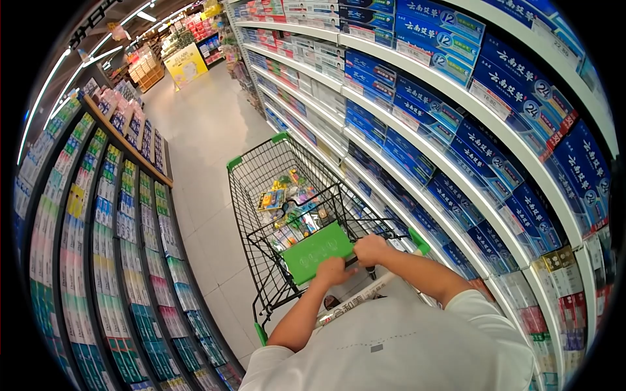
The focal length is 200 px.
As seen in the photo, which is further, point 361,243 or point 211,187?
point 211,187

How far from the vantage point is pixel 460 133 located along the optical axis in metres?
0.408

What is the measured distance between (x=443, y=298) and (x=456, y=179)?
1.204 feet

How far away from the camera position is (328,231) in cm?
78.1

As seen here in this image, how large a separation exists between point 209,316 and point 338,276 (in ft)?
4.831

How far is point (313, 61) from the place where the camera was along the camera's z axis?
71.0cm

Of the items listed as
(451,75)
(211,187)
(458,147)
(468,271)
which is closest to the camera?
(451,75)

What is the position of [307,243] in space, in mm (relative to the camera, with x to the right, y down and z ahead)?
(-50, 156, 779)

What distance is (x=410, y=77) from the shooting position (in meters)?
0.431

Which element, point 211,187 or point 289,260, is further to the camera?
point 211,187

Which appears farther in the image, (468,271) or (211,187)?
(211,187)

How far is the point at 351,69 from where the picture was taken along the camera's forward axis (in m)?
0.589

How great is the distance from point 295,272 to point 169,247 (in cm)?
138.9

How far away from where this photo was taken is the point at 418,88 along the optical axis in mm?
433

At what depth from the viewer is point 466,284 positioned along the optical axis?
29.4 cm

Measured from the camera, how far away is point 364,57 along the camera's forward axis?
0.506m

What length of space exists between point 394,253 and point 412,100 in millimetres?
436

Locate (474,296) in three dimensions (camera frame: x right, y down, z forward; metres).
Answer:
(0.254, 0.152, 0.228)

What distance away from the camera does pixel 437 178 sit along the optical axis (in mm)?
589

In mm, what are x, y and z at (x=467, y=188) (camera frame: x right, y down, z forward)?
(435, -48, 475)

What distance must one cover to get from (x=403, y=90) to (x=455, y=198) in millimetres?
387

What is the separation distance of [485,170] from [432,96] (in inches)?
9.63

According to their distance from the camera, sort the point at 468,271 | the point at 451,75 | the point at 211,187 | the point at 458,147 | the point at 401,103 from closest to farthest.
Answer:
1. the point at 451,75
2. the point at 458,147
3. the point at 401,103
4. the point at 468,271
5. the point at 211,187
